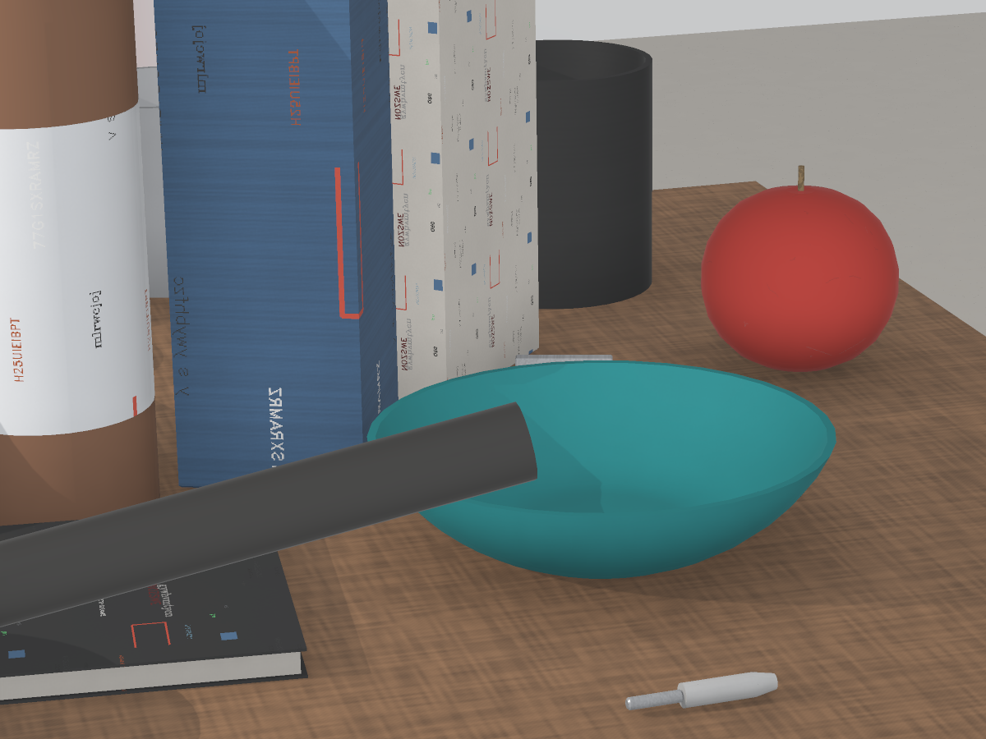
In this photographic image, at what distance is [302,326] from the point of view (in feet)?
3.482

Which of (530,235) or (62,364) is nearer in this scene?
(62,364)

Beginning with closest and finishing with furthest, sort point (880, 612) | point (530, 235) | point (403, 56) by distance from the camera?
point (880, 612)
point (403, 56)
point (530, 235)

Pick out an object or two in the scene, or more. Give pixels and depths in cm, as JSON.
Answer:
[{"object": "plug", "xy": [709, 691], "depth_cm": 89.5}]

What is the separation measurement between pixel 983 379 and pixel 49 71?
0.419 m

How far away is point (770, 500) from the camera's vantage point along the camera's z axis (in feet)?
3.171

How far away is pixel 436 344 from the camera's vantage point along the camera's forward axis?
116.3 centimetres

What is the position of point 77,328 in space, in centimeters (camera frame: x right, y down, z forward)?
(-14.4, -1.4, 101.7)

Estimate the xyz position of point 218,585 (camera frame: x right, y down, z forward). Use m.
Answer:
(-0.091, 0.072, 0.970)

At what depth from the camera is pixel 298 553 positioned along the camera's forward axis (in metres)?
1.024

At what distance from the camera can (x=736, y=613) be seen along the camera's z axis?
3.171 feet

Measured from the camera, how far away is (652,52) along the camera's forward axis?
18.977ft

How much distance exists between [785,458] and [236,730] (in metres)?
0.250

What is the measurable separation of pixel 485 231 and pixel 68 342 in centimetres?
22.2

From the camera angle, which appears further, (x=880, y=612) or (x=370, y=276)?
(x=370, y=276)

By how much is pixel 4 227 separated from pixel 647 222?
1.283 ft

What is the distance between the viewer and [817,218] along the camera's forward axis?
1173 mm

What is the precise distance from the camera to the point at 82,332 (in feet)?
3.342
